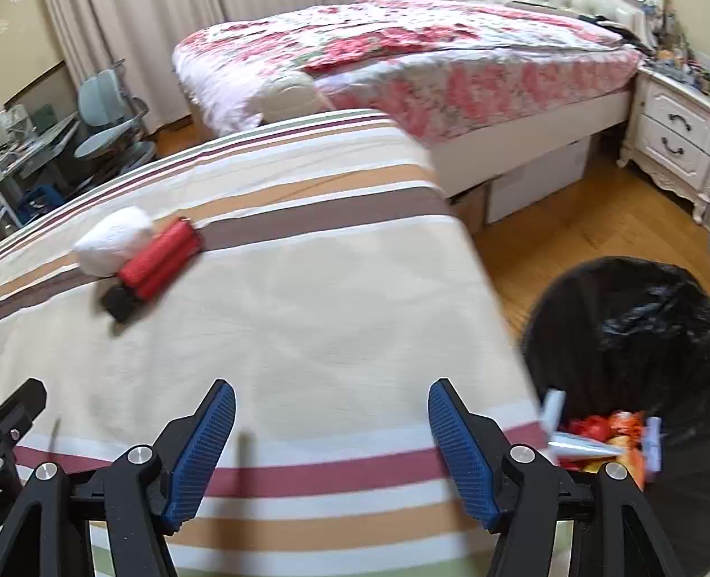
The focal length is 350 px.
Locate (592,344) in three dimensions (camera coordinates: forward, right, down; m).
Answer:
(0.242, 0.202, 0.045)

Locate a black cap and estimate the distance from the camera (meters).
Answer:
(121, 303), 0.156 meters

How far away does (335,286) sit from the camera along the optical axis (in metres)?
0.162

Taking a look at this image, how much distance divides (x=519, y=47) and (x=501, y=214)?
0.564 m

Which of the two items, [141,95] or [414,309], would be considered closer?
[414,309]

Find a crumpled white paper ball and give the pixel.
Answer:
[115, 242]

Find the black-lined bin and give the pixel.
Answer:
(670, 363)

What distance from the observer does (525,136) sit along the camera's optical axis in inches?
32.54

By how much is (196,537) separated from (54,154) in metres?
2.176

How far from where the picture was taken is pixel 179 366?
0.141m

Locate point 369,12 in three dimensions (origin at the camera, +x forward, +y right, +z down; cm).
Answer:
(131.7, 9.8, -136.2)

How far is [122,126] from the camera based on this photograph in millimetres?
1643

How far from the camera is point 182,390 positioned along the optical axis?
13.2cm

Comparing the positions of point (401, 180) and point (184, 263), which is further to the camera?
point (401, 180)

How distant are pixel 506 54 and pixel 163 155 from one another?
2.147 m

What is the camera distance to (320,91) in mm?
494

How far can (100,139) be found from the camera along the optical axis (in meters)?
1.600

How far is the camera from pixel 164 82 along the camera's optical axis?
6.515ft

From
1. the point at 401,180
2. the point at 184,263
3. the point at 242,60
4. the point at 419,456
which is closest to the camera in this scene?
the point at 419,456

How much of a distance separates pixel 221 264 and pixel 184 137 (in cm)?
248.4
